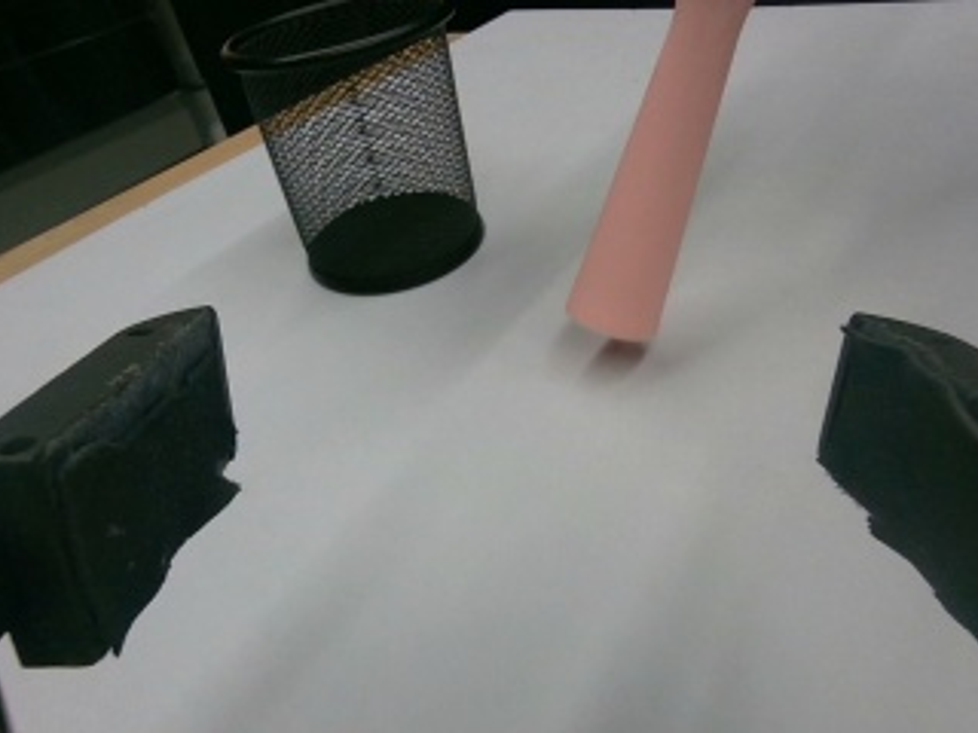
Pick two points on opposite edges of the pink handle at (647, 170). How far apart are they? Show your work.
True size ≈ 2.5 cm
Edge pixels: (618, 162), (694, 184)
Size in pixels = √((694 − 618)² + (184 − 162)²) = 79 px
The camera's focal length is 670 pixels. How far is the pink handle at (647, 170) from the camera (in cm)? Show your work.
Distance from the camera = focal length × true size / size in pixels = 670 × 2.5 / 79 = 21.2 cm
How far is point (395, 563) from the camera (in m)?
0.180
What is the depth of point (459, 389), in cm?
23.0
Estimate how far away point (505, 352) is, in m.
0.242
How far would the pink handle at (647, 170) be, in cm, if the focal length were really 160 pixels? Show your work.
Distance from the camera = focal length × true size / size in pixels = 160 × 2.5 / 79 = 5.1 cm
